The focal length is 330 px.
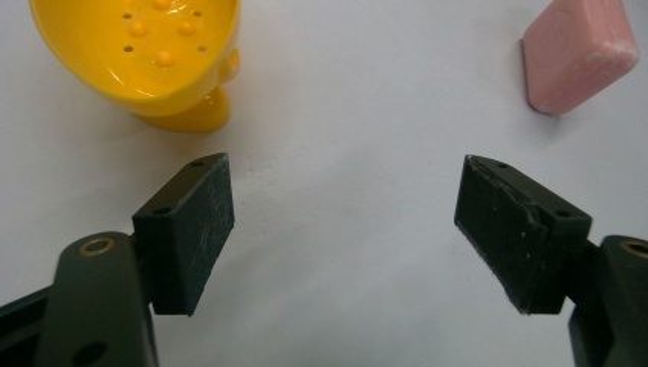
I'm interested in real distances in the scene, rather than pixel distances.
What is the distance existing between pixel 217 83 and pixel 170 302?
0.086m

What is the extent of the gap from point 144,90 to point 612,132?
0.963 feet

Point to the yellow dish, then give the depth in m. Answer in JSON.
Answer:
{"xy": [144, 57], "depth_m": 0.148}

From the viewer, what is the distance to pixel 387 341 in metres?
0.140

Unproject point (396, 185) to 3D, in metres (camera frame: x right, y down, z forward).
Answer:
(0.038, 0.001, 0.174)

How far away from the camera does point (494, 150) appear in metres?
0.199

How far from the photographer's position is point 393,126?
7.48 inches

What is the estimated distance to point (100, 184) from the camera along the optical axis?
0.143m

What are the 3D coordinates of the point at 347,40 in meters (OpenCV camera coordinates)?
(0.015, -0.092, 0.212)

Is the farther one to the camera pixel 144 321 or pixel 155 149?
pixel 155 149

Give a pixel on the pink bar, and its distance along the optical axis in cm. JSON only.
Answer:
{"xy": [581, 57], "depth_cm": 18.4}

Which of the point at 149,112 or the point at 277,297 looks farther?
the point at 277,297

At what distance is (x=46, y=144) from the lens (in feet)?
0.477

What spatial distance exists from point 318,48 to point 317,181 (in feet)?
0.297

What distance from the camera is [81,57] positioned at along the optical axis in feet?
0.400

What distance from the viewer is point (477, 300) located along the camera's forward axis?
15.7 centimetres

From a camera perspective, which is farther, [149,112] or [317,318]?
[317,318]

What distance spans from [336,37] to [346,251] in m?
0.137

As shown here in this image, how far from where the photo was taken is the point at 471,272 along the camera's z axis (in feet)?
0.532
